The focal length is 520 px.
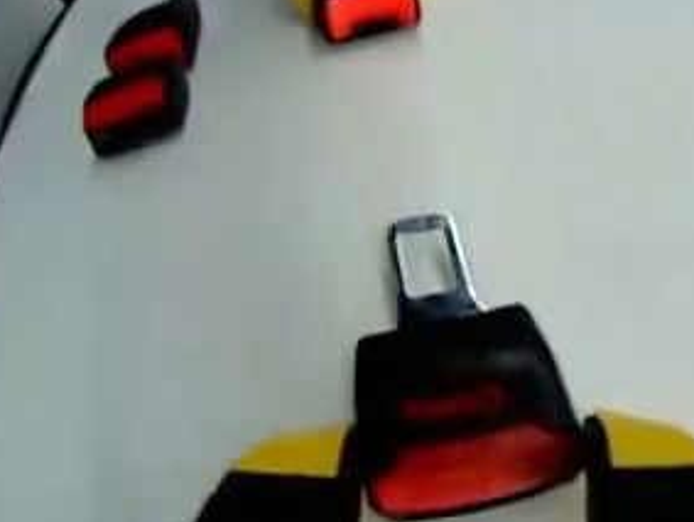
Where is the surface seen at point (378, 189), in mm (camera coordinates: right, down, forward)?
(12, -26, 189)

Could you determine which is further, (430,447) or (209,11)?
(209,11)

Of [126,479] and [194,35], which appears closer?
[126,479]

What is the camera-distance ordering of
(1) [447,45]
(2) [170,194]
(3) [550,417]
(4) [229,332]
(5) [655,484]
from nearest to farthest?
(5) [655,484] → (3) [550,417] → (4) [229,332] → (2) [170,194] → (1) [447,45]

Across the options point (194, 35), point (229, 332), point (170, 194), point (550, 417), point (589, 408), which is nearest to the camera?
point (550, 417)

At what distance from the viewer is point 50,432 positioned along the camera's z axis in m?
0.157

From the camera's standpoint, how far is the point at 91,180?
23.1cm

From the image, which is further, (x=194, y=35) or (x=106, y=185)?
(x=194, y=35)

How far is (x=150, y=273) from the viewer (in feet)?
0.618

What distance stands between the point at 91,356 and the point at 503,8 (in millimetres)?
259

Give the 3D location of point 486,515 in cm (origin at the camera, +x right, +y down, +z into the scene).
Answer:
(3.3, 6.7, 12.0)

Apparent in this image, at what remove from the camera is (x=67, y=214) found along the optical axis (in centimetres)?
22.1

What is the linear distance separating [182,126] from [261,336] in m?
0.122

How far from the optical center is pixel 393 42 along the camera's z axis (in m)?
0.244

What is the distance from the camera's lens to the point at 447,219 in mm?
167

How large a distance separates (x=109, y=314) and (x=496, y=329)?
140mm

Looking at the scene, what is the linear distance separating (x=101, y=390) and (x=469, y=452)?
127 mm

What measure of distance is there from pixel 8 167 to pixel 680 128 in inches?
13.92

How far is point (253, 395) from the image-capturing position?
0.153 metres

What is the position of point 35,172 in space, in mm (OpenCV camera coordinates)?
(-176, -41, 249)

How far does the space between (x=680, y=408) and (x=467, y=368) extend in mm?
69

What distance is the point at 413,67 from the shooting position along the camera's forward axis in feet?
0.751

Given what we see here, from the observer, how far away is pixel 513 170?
7.15 inches
